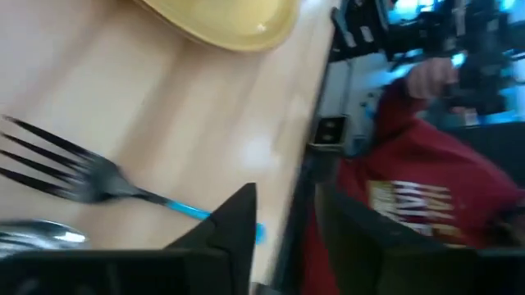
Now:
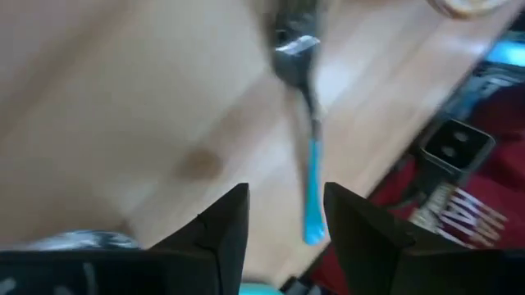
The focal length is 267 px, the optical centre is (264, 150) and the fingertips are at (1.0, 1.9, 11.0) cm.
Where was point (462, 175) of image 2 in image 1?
[344, 149]
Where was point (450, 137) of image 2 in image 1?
[325, 128]
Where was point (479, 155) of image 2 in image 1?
[343, 130]
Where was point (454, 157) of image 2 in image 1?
[332, 139]
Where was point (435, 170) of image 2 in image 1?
[327, 154]
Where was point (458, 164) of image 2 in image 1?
[336, 142]
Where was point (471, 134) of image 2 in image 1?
[335, 121]
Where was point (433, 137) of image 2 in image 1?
[317, 133]
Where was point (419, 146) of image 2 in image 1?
[309, 143]
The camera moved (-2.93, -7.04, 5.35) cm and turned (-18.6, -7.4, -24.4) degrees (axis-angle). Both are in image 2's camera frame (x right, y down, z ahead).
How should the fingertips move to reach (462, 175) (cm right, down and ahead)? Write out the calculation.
Same point in image 1: (344, 149)
Lens distortion: small
Corrected for the turn = (344, 149) rotated by (18.6, 7.4, 24.4) degrees = (398, 104)
Disparity in y = 104 - 175 = -71 px
Pixels from centre = 104 - 150 = -46 px
Depth = (focal length * move down - pixels from centre * move ahead) / disparity = (267 * (-7.04) - (-46) * 5.35) / (-71) = (-1879.68 - (-246.1)) / (-71) = -1633.58 / (-71) = 23.0 cm
Right of the camera ≈ 17.3 cm
Down from the camera ≈ 2.2 cm
Offset = (right, down, depth) - fingertips = (17.3, 2.2, 23.0) - (1.0, 1.9, 11.0) = (16.3, 0.3, 12.0) cm
Is that point where the fingertips would close? no
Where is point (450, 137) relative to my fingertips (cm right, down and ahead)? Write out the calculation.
Same point in image 1: (325, 128)
Lens distortion: small
Corrected for the turn = (325, 128) rotated by (18.6, 7.4, 24.4) degrees = (391, 74)
Disparity in y = 74 - 137 = -63 px
Pixels from centre = 74 - 150 = -76 px
Depth = (focal length * move down - pixels from centre * move ahead) / disparity = (267 * (-7.04) - (-76) * 5.35) / (-63) = (-1879.68 - (-406.6)) / (-63) = -1473.08 / (-63) = 23.4 cm
Right of the camera ≈ 16.6 cm
Down from the camera ≈ -1.2 cm
Offset = (right, down, depth) - fingertips = (16.6, -1.2, 23.4) - (1.0, 1.9, 11.0) = (15.6, -3.1, 12.4) cm
Is that point where the fingertips would close? no
